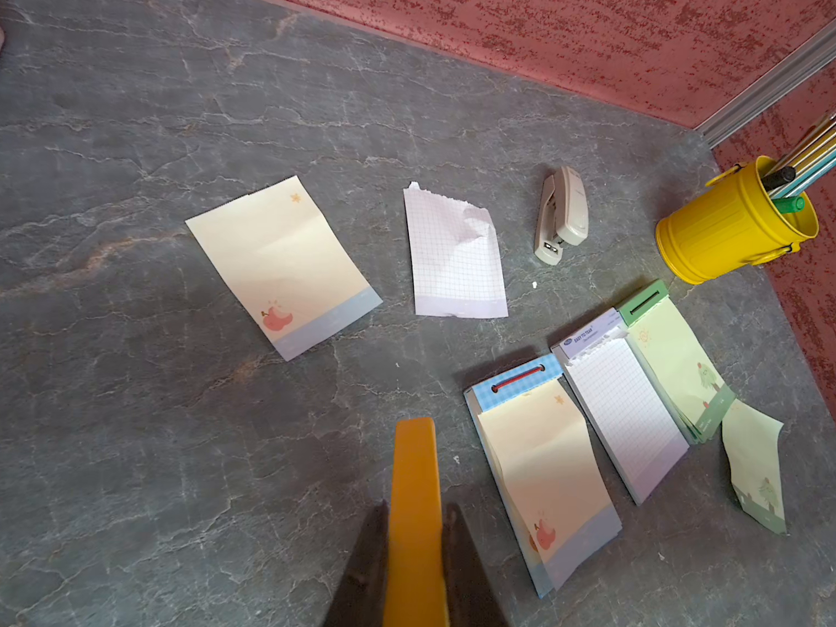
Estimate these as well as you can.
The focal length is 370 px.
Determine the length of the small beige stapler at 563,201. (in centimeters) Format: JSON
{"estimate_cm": 9.9}
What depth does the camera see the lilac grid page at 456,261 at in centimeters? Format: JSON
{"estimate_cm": 33.8}
